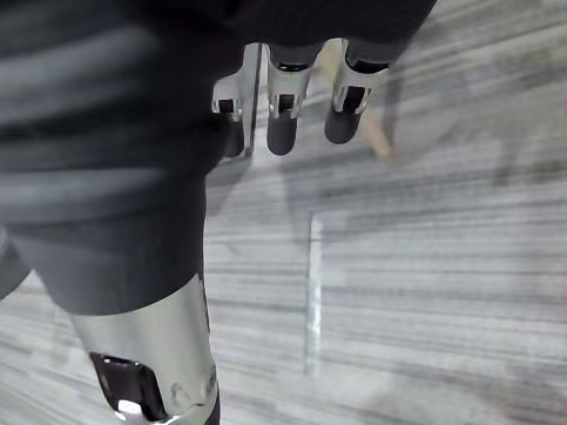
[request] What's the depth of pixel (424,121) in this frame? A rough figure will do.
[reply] around 66 centimeters
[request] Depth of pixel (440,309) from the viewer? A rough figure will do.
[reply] around 58 centimeters
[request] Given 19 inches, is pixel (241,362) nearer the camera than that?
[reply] no
